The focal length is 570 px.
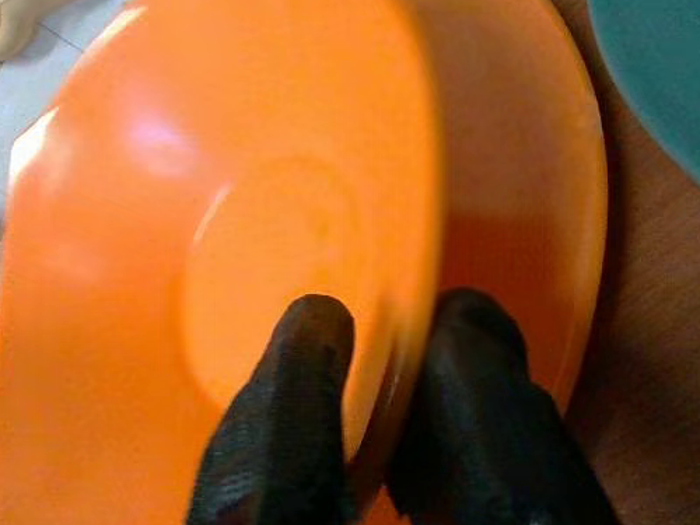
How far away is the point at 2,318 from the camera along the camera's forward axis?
0.21 m

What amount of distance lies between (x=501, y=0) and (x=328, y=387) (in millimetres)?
128

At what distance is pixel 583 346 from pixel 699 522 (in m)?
0.04

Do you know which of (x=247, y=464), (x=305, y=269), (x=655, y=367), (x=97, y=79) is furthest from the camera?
(x=97, y=79)

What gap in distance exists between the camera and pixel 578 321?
0.12m

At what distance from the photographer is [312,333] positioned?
8.0 centimetres

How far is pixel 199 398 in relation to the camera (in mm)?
195

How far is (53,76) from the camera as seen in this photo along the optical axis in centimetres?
51.0

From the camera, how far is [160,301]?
0.22m

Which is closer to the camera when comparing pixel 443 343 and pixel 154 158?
pixel 443 343

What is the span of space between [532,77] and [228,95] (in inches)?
4.04

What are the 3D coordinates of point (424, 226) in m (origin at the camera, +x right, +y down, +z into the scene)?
(0.011, -0.005, 0.082)

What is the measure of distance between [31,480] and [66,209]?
0.329ft

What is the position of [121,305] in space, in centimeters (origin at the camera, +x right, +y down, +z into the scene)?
(-9.1, 1.7, 22.1)

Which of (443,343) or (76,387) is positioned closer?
(443,343)

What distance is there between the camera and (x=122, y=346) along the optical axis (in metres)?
0.21

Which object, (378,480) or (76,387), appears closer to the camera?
(378,480)

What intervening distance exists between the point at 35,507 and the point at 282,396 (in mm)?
164

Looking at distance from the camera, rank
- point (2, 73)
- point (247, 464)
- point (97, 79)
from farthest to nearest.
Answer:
point (2, 73) > point (97, 79) > point (247, 464)

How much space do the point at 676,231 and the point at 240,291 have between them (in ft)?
0.43

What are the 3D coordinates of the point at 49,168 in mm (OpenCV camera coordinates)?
(-118, -37, 216)

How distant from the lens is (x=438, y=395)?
6.8 cm

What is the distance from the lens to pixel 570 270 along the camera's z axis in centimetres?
12.6
